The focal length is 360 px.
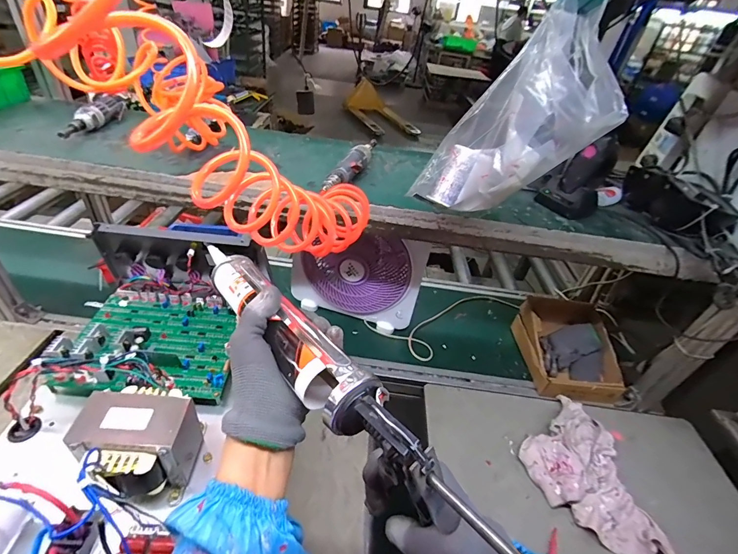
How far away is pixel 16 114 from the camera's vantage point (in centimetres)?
72.6

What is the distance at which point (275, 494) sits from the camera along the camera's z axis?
283mm

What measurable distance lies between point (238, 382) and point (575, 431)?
694 millimetres

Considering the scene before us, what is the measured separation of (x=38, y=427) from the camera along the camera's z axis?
401 mm

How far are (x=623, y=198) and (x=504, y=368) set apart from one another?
450 mm

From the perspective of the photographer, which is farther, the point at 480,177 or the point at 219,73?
the point at 219,73

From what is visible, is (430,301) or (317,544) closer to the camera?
(317,544)

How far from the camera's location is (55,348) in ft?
1.388

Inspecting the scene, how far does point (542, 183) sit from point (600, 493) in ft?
1.873

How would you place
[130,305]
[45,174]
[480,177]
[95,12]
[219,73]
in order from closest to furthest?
[95,12]
[480,177]
[130,305]
[45,174]
[219,73]

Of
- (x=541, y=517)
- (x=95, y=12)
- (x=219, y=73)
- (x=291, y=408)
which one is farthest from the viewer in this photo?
(x=219, y=73)

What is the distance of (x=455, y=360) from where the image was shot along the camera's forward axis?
89.7 centimetres

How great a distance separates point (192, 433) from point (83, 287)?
2.473ft

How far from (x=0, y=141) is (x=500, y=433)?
1.101m

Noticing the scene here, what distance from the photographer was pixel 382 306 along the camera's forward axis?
2.959 ft

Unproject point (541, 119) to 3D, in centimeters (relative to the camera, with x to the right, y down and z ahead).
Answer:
(19.1, -17.6, 40.8)

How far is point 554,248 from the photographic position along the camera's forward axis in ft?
2.122

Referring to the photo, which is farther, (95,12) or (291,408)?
(291,408)

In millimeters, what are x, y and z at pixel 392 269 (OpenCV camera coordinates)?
(51, -18, 825)

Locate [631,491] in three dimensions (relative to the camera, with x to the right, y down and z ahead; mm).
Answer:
(491, 402, 707)

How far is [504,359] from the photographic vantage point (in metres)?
0.923

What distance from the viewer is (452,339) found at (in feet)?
3.108
